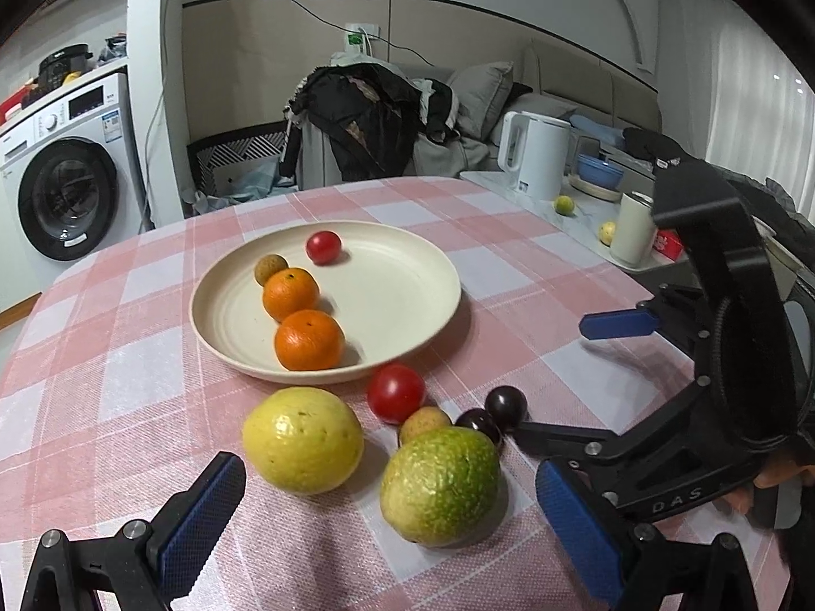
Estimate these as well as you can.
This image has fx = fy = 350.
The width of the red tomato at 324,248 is 3 centimetres.
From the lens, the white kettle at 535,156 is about 69 centimetres away.
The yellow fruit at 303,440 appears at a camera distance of 13 centimetres.
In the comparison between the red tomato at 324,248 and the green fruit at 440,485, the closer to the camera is the green fruit.
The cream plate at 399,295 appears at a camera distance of 27 centimetres.
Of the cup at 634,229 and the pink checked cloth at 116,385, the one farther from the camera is the cup.
